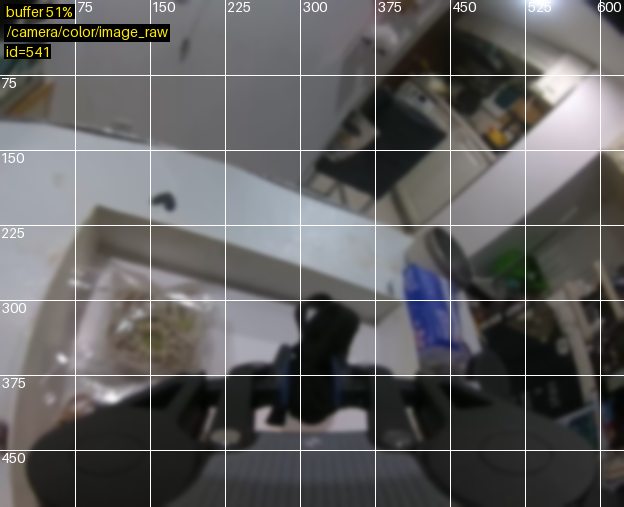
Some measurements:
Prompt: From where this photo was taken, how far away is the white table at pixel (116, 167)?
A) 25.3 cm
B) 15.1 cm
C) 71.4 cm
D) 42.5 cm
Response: A

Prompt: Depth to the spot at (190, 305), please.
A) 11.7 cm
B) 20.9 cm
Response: B

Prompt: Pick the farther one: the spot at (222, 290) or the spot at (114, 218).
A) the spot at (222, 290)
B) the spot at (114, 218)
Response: A

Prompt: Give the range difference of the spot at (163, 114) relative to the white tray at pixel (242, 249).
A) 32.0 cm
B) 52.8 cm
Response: B

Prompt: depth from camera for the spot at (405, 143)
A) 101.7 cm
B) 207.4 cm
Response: A

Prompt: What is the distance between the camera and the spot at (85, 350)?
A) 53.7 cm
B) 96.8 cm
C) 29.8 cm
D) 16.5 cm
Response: D

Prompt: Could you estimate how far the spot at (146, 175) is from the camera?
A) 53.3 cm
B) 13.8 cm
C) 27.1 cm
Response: C

